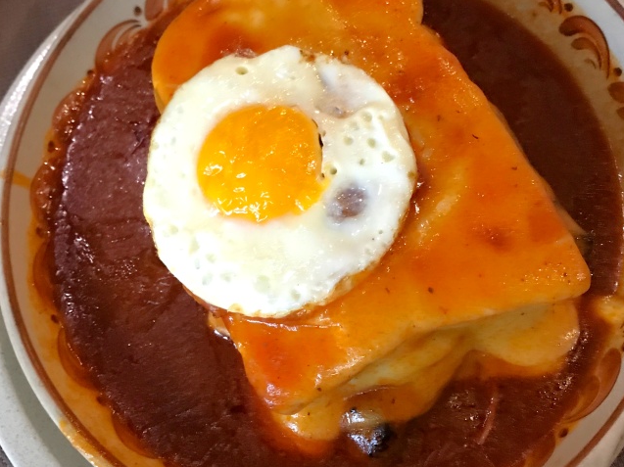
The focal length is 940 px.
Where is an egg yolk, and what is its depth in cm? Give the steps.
Position in the image: (262, 163)
Edges: (197, 176), (321, 151)
Span in pixels = √((321 - 197)² + (176 - 151)²) = 126 px
True span ≈ 3.9 cm
Distance = focal length × true span / span in pixels = 940 × 3.9 / 126 = 29.1 cm
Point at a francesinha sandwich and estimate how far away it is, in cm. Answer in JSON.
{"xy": [348, 201], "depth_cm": 29.1}
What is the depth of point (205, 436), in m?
0.314
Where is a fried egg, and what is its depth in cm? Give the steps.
Position in the image: (276, 181)
Edges: (168, 269), (384, 91)
Span in pixels = √((384 - 168)² + (269 - 91)²) = 280 px
True span ≈ 8.7 cm
Distance = focal length × true span / span in pixels = 940 × 8.7 / 280 = 29.2 cm
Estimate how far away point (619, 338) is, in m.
0.308
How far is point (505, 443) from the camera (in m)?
0.306
